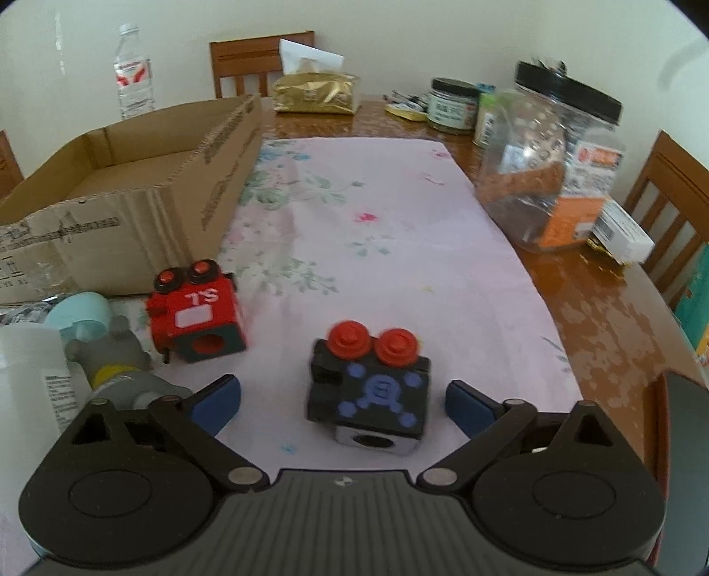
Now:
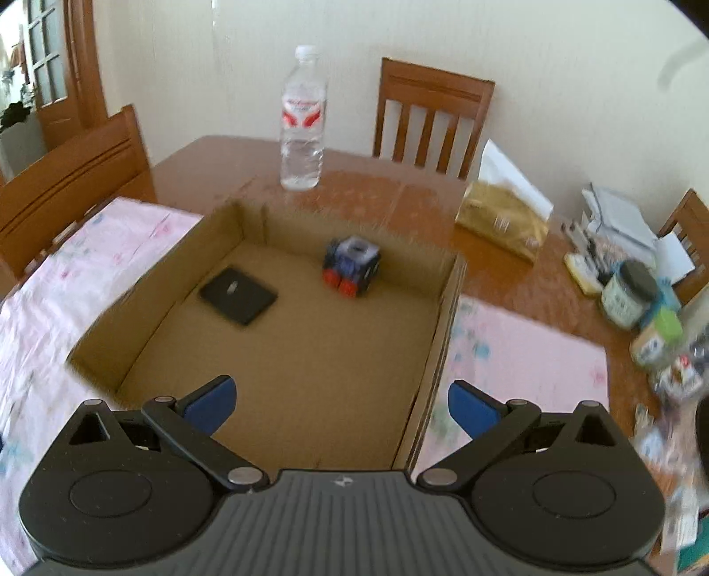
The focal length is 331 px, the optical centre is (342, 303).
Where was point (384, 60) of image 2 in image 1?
[212, 44]
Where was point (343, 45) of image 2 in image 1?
[175, 44]
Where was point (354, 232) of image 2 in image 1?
[171, 113]
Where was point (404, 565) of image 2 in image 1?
on the gripper
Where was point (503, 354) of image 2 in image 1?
[324, 155]
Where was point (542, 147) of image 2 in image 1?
[374, 73]
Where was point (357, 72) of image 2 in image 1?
[191, 63]
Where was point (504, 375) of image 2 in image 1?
[328, 164]
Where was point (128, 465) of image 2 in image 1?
on the gripper
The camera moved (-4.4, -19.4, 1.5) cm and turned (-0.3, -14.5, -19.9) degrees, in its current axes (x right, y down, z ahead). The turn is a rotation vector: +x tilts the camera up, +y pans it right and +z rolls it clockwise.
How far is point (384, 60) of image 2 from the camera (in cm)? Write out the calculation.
Same point in image 1: (212, 44)
Lens distortion: too large to triangulate
Depth by eye ~ 87.0 cm
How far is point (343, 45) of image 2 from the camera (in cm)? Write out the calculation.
Same point in image 1: (175, 44)
Lens distortion: too large to triangulate
Depth by eye ~ 90.1 cm
